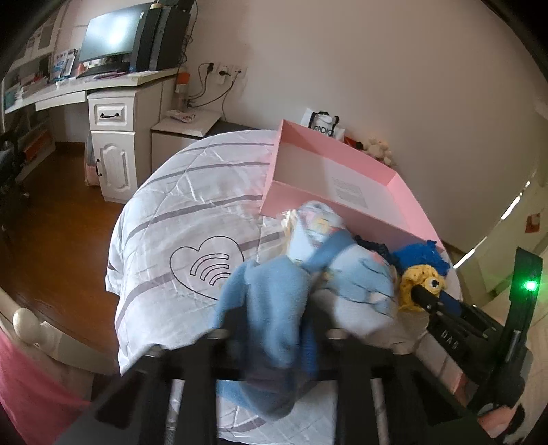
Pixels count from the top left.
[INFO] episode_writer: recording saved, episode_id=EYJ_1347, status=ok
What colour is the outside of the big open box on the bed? Pink
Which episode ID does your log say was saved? EYJ_1347
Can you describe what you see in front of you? A bedroom with a bed covered in a white striped spread, holding an open box, a pile of bluish fabric and some plush items, with a desk and computer in the back corner and black gripper parts in the foreground.
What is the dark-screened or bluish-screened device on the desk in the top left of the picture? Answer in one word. Monitor
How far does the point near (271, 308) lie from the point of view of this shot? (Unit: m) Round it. 0.10 meters
